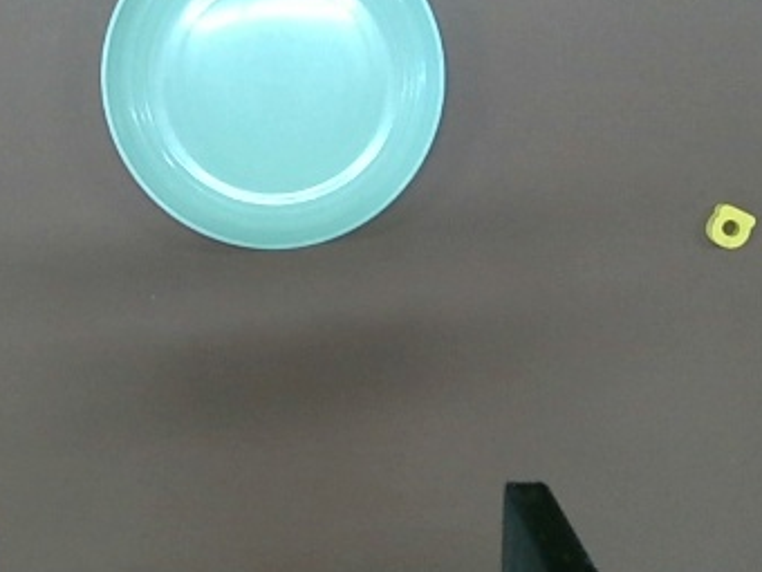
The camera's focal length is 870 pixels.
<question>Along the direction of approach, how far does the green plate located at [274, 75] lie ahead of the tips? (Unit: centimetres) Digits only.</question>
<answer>36.5</answer>
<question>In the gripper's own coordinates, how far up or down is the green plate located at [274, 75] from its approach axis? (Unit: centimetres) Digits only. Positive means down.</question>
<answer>-8.9</answer>
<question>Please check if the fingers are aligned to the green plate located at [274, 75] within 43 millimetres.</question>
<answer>No.</answer>
